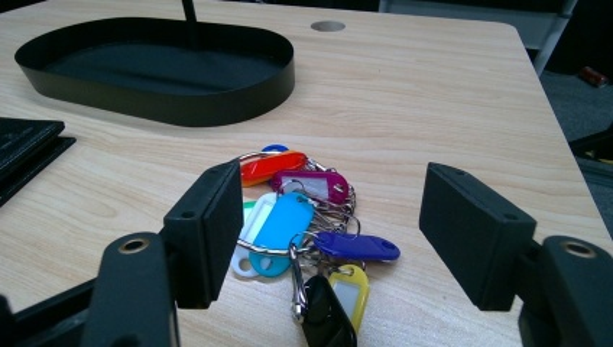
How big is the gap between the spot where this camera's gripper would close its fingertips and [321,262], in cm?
5.5

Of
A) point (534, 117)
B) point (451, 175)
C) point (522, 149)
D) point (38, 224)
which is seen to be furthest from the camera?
point (534, 117)

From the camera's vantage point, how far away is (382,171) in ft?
0.712

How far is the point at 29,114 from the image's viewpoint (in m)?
0.279

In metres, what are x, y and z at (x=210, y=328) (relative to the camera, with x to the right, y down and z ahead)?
(-0.043, 0.070, 0.140)

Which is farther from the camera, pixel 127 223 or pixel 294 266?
pixel 127 223

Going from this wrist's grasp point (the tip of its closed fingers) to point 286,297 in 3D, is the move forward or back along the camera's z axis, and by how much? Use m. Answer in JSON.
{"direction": "forward", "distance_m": 0.038}

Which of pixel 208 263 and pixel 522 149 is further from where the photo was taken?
pixel 522 149

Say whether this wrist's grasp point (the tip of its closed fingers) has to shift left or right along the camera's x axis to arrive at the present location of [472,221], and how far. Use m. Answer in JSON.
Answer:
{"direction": "right", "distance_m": 0.032}

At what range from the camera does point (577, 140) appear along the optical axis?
3.873 feet

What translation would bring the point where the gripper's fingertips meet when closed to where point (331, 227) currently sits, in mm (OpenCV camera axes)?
(5, 23, 60)

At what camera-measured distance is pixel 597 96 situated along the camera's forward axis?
1.585 metres

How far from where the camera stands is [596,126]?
4.552 feet

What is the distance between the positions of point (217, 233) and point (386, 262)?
11.1 centimetres

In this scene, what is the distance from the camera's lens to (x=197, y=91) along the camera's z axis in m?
0.305

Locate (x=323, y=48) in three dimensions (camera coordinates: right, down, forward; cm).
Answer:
(2.1, -15.2, 38.3)

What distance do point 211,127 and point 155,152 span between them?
0.048 meters

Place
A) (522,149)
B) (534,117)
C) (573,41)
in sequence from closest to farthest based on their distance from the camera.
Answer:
1. (522,149)
2. (534,117)
3. (573,41)

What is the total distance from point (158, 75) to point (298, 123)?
0.177 metres

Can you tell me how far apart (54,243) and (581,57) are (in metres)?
2.280

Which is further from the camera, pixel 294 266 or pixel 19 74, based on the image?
pixel 19 74

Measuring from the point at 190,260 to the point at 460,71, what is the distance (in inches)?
13.59

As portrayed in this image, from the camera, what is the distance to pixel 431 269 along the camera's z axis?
0.161 meters

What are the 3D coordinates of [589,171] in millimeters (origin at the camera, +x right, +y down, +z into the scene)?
(1034, -7, 1140)

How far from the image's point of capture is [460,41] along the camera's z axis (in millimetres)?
394

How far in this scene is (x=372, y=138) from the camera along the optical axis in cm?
24.6

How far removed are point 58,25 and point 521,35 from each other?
163.0 cm
